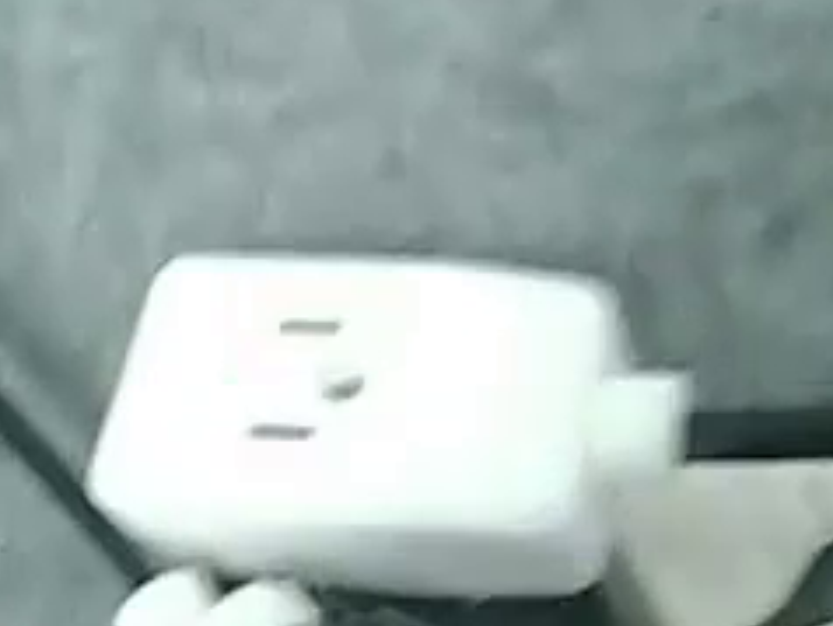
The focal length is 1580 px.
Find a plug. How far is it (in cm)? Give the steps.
Location: (358, 421)
Edge pixels: (113, 399), (681, 451)
Apparent size = sqrt((681 - 113)**2 + (451 - 399)**2) = 570 px
Physical size ~ 5.6 cm
Distance from the camera = focal length * physical size / apparent size = 1580 * 5.6 / 570 = 15.5 cm
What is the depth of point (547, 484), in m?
0.145
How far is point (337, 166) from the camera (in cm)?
18.9
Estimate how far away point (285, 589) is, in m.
0.147
